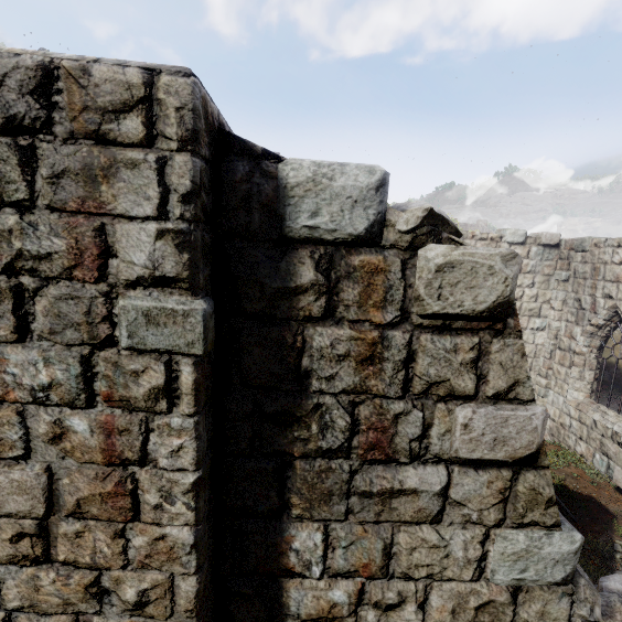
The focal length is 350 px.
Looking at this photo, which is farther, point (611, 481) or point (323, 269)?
point (611, 481)

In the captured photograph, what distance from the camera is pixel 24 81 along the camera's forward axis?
5.17 feet

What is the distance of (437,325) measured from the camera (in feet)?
7.29

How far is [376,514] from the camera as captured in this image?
2.49m

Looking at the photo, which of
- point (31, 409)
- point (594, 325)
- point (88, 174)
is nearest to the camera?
point (88, 174)

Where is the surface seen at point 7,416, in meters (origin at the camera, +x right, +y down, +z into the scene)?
(-1.59, 0.55, 1.89)

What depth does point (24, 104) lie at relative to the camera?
159cm

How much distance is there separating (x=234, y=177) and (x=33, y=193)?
955 millimetres

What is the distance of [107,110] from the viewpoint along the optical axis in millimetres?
1602

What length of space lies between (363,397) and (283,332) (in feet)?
2.22

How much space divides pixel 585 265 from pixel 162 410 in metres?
12.8

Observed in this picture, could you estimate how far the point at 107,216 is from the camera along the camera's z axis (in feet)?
5.56

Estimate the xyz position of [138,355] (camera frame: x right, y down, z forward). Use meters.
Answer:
(-0.88, 0.23, 1.83)

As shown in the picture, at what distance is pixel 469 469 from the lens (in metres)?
2.42

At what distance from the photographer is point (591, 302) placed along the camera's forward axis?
10306mm

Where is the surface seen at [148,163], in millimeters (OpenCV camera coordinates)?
(-753, -685, 1648)

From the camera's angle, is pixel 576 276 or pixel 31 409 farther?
pixel 576 276

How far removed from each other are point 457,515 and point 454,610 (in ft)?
2.68

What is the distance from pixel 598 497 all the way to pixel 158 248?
11575 mm

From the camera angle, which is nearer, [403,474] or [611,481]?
[403,474]

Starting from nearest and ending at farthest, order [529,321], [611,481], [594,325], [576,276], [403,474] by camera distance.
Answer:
[403,474]
[611,481]
[594,325]
[576,276]
[529,321]

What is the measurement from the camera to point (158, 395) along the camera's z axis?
6.15ft

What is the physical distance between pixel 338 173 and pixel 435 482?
2.14 meters
